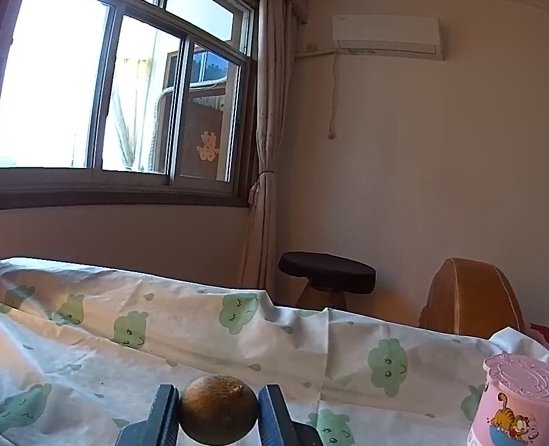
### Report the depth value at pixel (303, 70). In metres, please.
The picture puts pixel (303, 70) at a depth of 2.63 metres.

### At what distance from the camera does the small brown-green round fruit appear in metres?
From where the picture was taken, the small brown-green round fruit is about 0.10 metres away.

